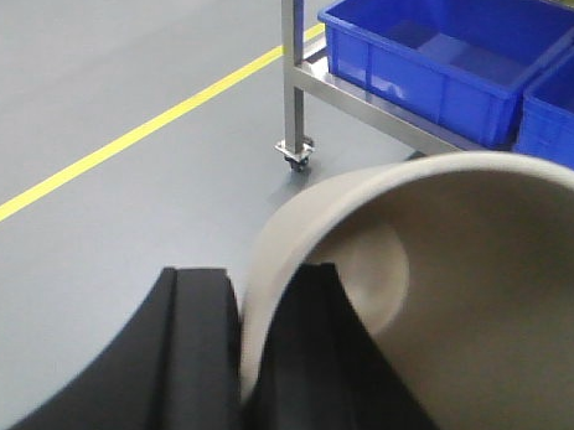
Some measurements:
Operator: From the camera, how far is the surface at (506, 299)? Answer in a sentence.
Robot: Its depth is about 0.5 feet.
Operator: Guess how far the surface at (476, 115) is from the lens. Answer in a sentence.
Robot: It's about 3.9 feet away.
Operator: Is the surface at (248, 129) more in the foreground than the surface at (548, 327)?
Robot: No
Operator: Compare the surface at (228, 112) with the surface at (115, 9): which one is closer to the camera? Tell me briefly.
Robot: Closer: the surface at (228, 112)
